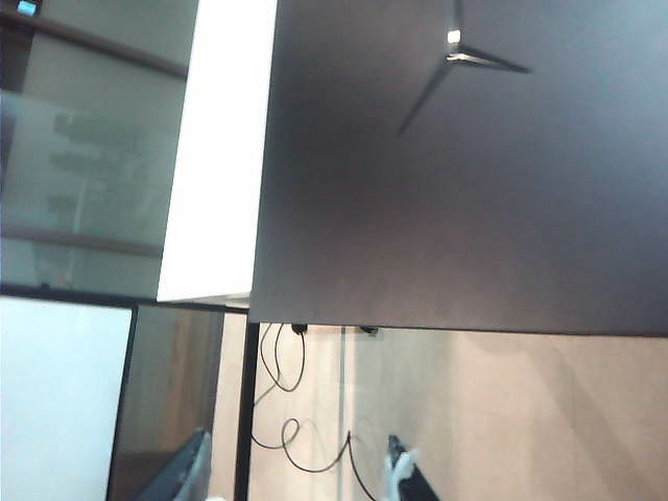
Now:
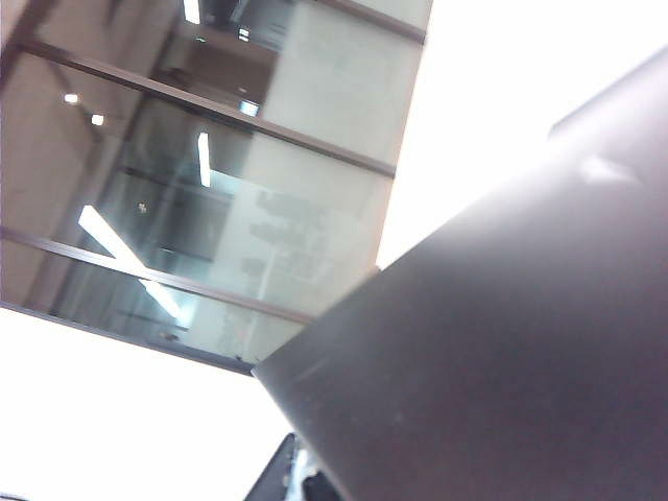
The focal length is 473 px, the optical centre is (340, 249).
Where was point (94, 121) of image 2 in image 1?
out of view
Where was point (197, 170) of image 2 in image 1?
out of view
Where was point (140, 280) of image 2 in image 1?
out of view
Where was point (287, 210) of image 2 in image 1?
[95, 135]
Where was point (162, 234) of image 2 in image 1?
out of view
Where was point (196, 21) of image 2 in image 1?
out of view
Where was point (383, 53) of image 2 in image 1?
out of view
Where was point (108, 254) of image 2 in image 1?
out of view
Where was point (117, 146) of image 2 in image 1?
out of view
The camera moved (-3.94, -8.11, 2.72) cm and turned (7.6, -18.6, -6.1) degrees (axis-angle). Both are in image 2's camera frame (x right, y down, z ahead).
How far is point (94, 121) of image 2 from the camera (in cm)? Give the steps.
In image 1: out of view, so can't triangulate
Estimated depth ≈ 217.1 cm
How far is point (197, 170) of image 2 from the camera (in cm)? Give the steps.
In image 1: out of view, so can't triangulate
Estimated depth ≈ 221.9 cm
